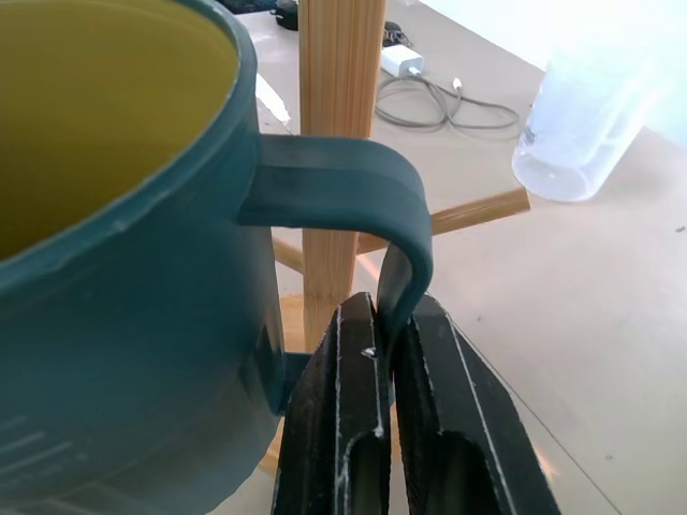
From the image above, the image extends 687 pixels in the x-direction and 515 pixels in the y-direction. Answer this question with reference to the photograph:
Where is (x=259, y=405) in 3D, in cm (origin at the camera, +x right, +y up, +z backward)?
(-1.8, -3.4, -9.7)

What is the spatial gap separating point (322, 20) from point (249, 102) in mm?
51

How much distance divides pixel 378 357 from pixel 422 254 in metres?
0.018

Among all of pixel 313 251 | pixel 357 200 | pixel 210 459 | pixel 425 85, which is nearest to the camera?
pixel 357 200

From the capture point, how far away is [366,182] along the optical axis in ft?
0.222

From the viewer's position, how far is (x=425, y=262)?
6.7cm

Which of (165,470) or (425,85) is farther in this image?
(425,85)

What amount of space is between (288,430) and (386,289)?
32 mm

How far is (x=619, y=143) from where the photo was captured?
13.67 inches

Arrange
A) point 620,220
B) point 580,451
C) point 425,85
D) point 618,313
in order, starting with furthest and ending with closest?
point 425,85 → point 620,220 → point 618,313 → point 580,451

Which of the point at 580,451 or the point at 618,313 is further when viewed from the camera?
the point at 618,313

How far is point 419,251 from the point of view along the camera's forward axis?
0.066 meters

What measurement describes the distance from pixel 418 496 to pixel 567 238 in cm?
34.0

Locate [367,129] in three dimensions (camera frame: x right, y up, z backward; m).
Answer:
(0.008, 0.035, -0.114)

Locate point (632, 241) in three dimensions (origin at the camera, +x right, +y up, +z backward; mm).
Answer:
(249, 13, -354)

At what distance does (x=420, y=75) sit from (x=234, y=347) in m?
0.534

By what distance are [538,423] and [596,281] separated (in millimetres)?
135

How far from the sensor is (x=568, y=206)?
381 millimetres

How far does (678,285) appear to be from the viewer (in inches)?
12.65

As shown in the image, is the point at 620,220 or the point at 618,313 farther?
the point at 620,220

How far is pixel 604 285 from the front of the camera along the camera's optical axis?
12.49 inches

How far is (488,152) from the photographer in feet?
1.427

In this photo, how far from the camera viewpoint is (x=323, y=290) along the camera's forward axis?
0.521 ft
